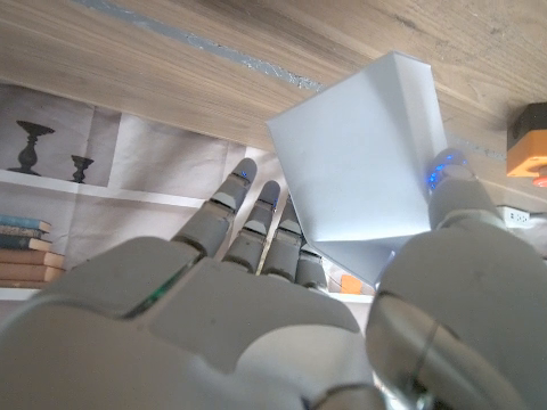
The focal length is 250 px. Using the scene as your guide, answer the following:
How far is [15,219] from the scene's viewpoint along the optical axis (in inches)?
17.95

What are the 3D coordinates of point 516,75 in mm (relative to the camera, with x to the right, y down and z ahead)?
(252, -124, 235)

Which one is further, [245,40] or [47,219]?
[47,219]

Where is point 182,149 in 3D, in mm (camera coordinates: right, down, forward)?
(-171, -98, 531)

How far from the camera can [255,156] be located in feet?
1.840

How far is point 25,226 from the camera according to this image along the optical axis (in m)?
0.459

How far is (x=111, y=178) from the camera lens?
0.497m

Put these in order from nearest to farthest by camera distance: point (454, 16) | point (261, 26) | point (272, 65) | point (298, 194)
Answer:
point (298, 194)
point (454, 16)
point (261, 26)
point (272, 65)

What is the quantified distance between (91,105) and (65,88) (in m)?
0.057

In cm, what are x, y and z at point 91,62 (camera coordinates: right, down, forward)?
(-22.1, -16.3, 35.9)

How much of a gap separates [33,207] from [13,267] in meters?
0.087

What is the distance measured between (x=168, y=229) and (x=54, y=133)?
0.222 m

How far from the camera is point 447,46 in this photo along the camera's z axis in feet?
0.726

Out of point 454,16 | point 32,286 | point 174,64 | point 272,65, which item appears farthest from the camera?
point 32,286

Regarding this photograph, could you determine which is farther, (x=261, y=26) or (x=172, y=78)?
(x=172, y=78)

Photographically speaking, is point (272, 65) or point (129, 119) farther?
point (129, 119)

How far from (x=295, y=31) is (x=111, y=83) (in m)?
0.294

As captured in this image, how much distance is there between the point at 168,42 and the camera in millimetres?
298

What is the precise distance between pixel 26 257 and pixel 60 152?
163 mm

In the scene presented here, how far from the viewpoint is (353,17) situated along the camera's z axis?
0.218 m

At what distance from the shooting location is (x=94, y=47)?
1.079ft

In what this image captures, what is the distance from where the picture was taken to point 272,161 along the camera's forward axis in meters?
0.570

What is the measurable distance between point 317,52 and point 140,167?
385mm
